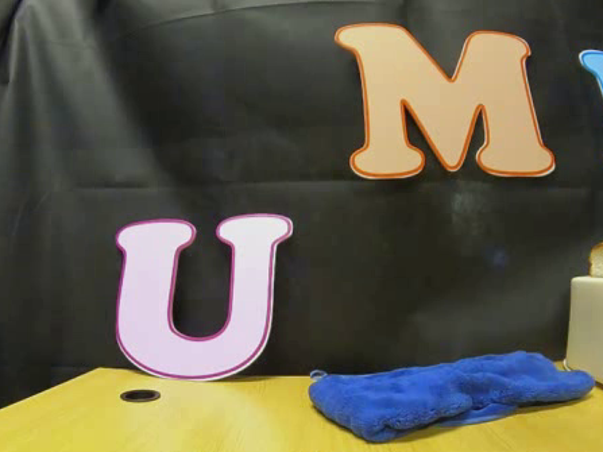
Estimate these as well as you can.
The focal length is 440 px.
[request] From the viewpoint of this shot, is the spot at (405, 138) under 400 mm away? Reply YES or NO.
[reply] NO
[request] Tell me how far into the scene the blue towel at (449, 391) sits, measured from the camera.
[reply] Roughly 445 mm.
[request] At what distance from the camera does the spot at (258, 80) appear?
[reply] Somewhere near 797 mm.
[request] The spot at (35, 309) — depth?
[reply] Estimated at 670 mm.
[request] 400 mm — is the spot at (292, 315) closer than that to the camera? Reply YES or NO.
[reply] NO
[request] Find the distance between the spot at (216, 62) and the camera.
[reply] Roughly 810 mm.
